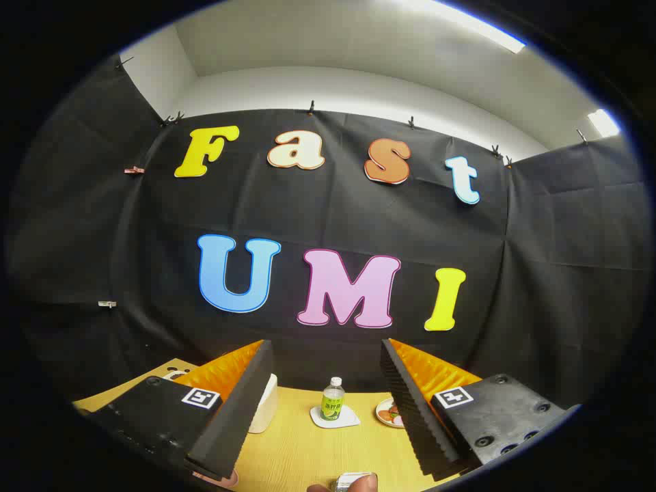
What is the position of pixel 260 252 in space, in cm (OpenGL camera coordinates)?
(-23.5, -2.4, -74.9)

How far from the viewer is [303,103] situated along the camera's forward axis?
0.854 meters

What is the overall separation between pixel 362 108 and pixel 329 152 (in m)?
0.369

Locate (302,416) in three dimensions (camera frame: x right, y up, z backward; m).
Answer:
(-0.083, -0.595, -0.488)

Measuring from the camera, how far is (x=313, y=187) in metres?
0.775

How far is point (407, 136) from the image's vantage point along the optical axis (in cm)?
80.9

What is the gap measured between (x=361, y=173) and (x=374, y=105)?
1.581 ft

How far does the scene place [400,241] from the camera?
760 millimetres

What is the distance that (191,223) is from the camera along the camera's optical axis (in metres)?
0.761

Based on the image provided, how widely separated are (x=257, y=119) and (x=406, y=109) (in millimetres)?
705

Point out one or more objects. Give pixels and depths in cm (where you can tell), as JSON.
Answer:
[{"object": "plate", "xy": [389, 412], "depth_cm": 48.7}, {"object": "white container", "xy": [264, 410], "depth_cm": 40.1}, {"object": "wooden table", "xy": [298, 452]}, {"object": "small green-labelled bottle", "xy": [333, 399], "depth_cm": 43.9}]

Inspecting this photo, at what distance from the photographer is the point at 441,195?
781 millimetres

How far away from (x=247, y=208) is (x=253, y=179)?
0.428 feet

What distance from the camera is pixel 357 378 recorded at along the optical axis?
2.311 feet

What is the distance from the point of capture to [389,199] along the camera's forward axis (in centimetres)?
77.5
